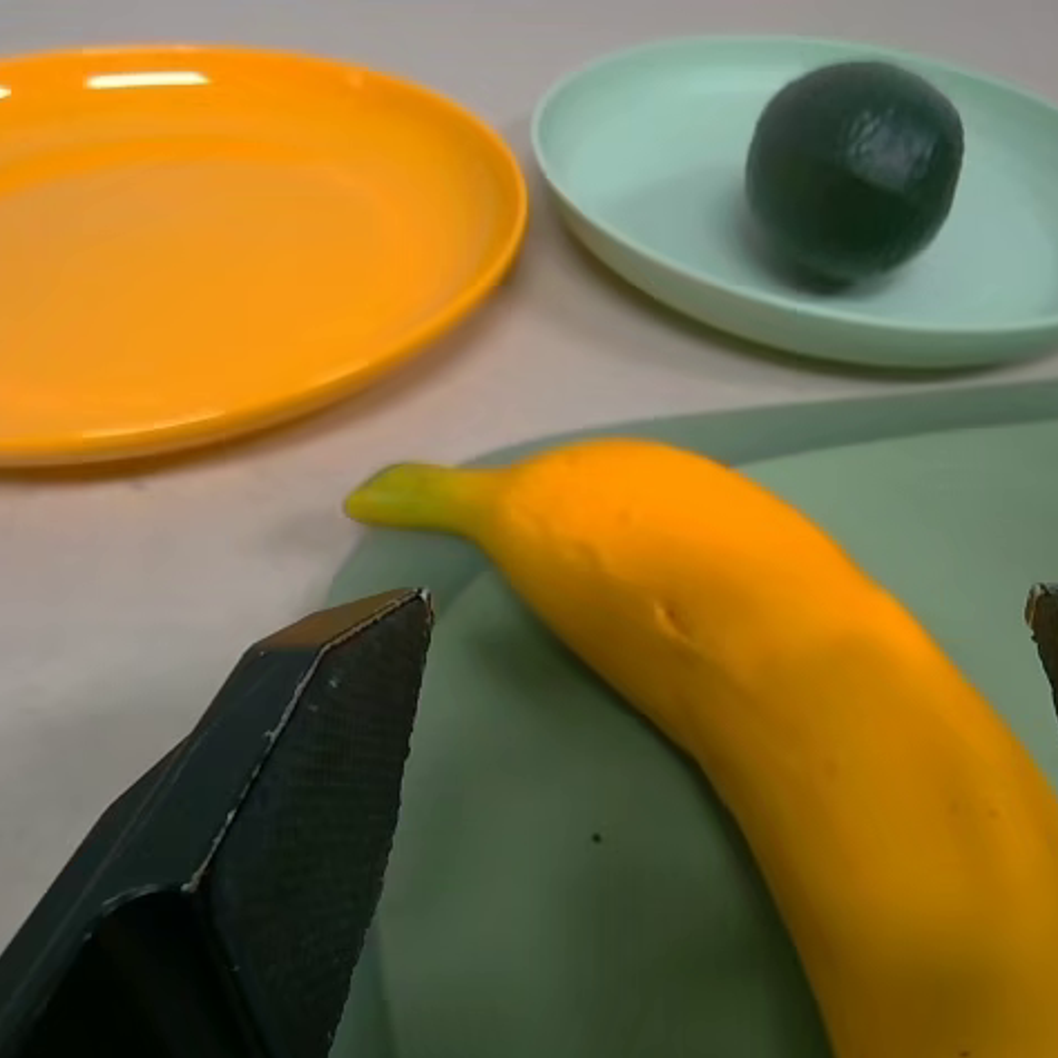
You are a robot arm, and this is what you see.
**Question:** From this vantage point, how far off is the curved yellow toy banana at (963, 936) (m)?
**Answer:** I'd estimate 0.103 m.

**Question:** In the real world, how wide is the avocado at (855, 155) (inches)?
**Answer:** The avocado at (855, 155): about 2.2 in.

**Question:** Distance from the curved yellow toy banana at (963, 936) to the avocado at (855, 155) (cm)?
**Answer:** Around 18.8 cm.

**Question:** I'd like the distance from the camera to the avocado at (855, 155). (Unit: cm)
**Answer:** Close to 22.2 cm.

